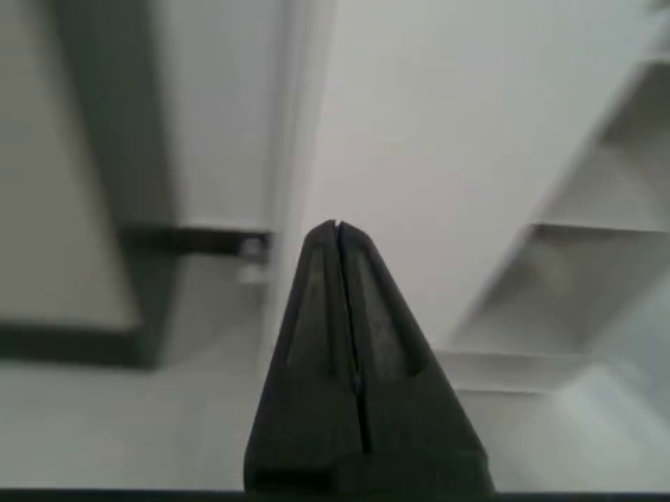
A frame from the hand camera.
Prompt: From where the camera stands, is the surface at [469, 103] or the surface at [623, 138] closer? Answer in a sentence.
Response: The surface at [469, 103] is nearer the lens.

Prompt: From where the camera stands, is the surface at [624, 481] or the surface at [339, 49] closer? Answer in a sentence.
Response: The surface at [339, 49] is nearer the lens.

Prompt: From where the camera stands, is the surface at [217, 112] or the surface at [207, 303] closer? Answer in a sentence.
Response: The surface at [217, 112] is nearer the lens.

